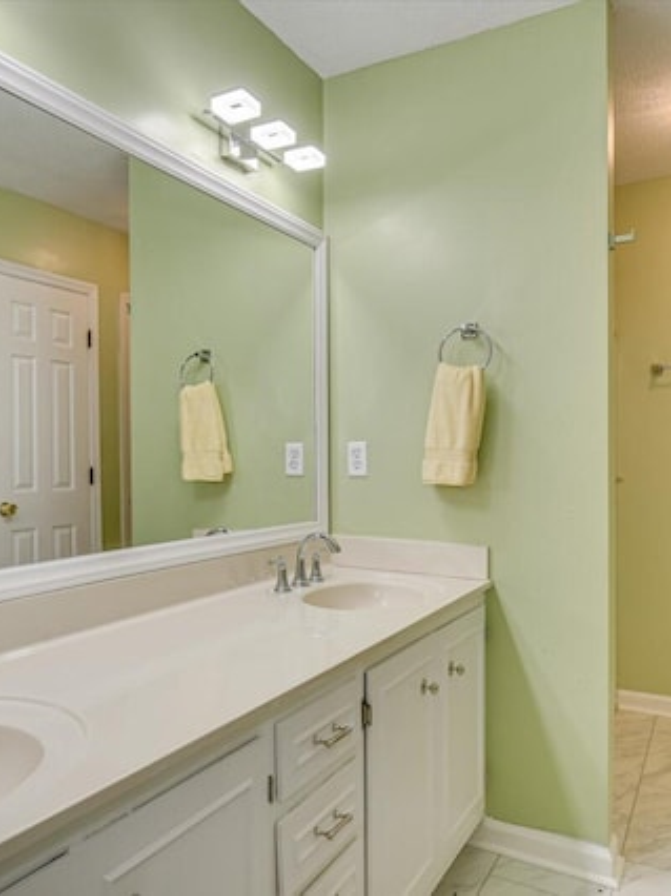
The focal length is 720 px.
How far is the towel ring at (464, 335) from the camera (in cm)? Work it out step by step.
Edges: (437, 347), (494, 347)
Actual size ≈ 17.6 cm
Apparent size = 494 - 437 = 57 px
Distance from the camera = focal length × actual size / apparent size = 720 × 17.6 / 57 = 222.3 cm
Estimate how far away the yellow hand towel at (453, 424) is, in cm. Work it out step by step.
Edges: (461, 365), (447, 487)
Actual size ≈ 36.9 cm
Apparent size = √((461 - 447)² + (487 - 365)²) = 123 px
Distance from the camera = focal length × actual size / apparent size = 720 × 36.9 / 123 = 216.0 cm
